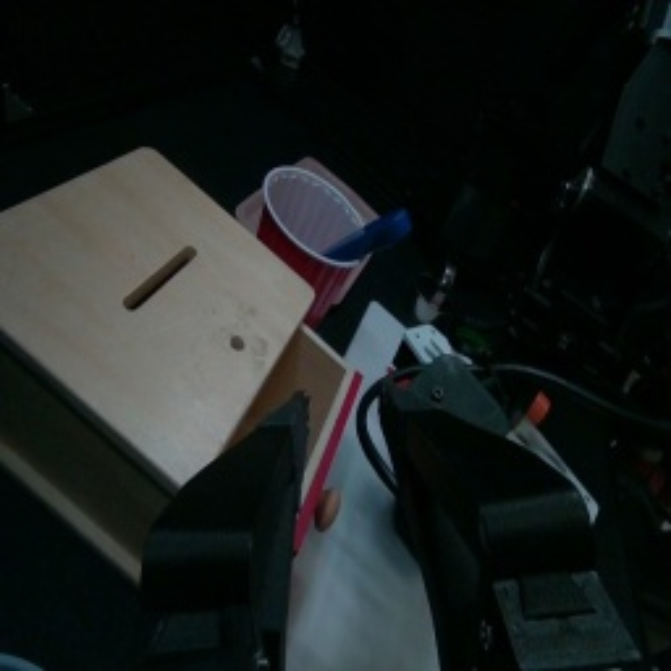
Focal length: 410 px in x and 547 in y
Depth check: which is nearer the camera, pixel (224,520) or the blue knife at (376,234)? Pixel (224,520) is nearer the lens.
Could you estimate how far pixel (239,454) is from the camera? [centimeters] It's about 9.8 cm away.
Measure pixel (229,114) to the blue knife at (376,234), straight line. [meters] That's roughly 0.376 m.
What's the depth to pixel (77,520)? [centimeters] 23.8 cm or so.
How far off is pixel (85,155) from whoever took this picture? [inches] Depth: 16.0 in.
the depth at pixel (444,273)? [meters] The depth is 0.489 m.
